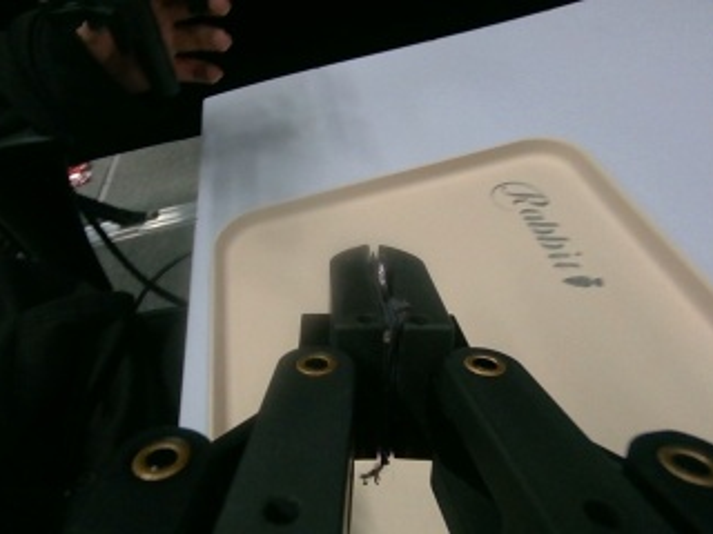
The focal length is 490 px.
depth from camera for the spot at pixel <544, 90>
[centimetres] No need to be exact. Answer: About 42 centimetres.
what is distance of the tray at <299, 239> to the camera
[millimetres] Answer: Close to 342 millimetres.
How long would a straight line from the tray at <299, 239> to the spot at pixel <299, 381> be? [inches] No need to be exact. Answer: It's about 11 inches.
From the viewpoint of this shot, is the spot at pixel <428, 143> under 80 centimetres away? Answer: yes
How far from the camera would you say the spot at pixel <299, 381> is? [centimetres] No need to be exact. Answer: That's 7 centimetres.
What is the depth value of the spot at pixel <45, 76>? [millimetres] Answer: Its depth is about 361 millimetres.
